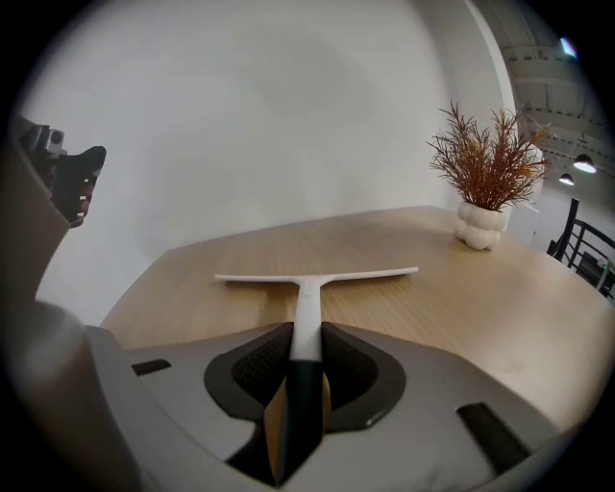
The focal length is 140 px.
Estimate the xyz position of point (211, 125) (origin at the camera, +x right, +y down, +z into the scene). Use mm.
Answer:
(-246, -306, 266)

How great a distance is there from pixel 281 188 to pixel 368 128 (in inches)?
12.92

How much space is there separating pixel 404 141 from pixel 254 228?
588 mm

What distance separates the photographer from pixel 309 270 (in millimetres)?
234

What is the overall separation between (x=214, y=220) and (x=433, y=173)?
0.85 meters

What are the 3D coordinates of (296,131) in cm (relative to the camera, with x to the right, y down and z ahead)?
(-3.2, -30.3, 32.6)

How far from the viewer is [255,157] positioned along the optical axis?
334 millimetres

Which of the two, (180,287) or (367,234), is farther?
(367,234)

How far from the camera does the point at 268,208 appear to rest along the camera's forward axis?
1.332 feet

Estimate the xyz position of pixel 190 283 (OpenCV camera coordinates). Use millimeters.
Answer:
(-225, 74, 228)

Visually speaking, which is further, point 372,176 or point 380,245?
point 372,176

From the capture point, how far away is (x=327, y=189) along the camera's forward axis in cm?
42.0

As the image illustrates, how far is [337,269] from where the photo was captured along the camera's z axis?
22.6 centimetres

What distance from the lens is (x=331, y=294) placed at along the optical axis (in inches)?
7.07

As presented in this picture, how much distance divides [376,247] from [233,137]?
427 millimetres

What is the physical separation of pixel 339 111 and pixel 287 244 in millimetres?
398

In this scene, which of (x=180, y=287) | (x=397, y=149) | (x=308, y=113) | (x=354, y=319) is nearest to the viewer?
(x=354, y=319)

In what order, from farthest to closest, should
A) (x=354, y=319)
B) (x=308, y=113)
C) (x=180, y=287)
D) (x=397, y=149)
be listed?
(x=397, y=149)
(x=308, y=113)
(x=180, y=287)
(x=354, y=319)

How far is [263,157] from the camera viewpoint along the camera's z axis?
0.34m

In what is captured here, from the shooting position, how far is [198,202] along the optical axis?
13.63 inches

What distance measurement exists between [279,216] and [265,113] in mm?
286

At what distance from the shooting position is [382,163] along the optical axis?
16.28 inches

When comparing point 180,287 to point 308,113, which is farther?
point 308,113
